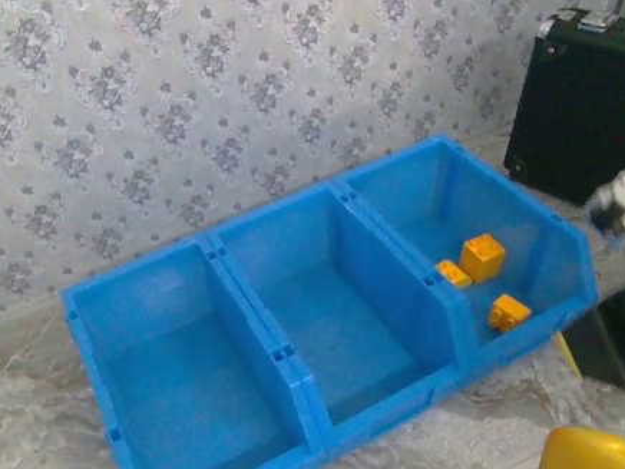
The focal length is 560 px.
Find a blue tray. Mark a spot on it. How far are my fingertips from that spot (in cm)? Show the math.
Where the fingertips would meet: pixel (255, 463), depth ≈ 9.3 cm
Blue tray: pixel (258, 347), depth ≈ 49.2 cm
Ahead = object depth − fingertip depth = 49.2 − 9.3 = 39.9 cm
Right of the fingertips ≈ 0.8 cm
Down from the fingertips ≈ 4.9 cm
Total distance = √(ahead² + right² + down²) = √(39.9² + 0.8² + 4.9²) = 40.2 cm
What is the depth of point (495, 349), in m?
0.509
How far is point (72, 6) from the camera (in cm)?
51.6
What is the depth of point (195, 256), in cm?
57.9
